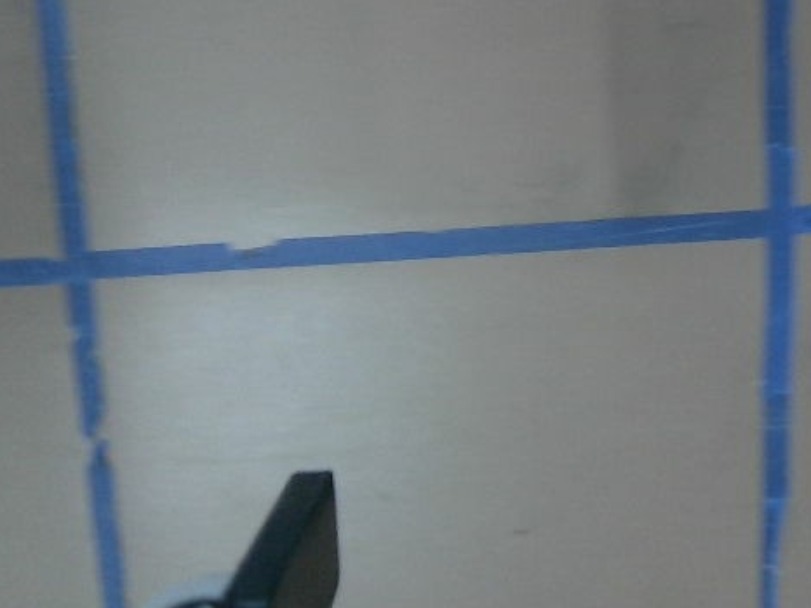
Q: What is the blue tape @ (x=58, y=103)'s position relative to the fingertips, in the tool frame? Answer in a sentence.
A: Move 6.6 inches to the left, 3.0 inches up and 4.7 inches forward.
